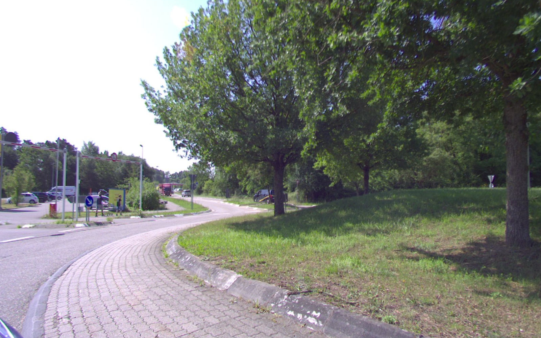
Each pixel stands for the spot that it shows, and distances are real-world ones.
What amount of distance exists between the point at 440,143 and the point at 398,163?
677 inches

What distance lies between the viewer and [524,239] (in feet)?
16.6

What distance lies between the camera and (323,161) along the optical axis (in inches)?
876

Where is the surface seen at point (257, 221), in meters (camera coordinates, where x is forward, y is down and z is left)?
(14.32, 2.18, 0.54)

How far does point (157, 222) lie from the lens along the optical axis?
805 inches

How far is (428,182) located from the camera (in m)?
33.3

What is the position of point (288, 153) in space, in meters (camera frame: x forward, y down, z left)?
(13.04, -0.57, -0.69)

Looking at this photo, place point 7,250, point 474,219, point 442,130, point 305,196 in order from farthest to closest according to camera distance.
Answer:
1. point 305,196
2. point 442,130
3. point 7,250
4. point 474,219

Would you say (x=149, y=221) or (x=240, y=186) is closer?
(x=149, y=221)

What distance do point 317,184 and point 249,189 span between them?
16774mm

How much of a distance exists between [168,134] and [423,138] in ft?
47.9

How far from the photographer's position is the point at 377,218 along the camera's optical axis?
8.66 m

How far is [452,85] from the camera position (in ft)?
24.5

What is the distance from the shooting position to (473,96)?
5.48 metres

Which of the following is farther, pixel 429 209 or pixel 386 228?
pixel 429 209

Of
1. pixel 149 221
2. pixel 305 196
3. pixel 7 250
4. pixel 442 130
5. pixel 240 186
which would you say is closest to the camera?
pixel 7 250

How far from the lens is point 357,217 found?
9.39m

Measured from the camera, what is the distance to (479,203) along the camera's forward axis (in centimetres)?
840

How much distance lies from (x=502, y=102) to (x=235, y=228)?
8.94 m

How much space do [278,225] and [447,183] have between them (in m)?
33.1

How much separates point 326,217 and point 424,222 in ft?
10.4

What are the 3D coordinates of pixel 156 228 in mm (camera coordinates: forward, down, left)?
(15953, 2728, 5350)
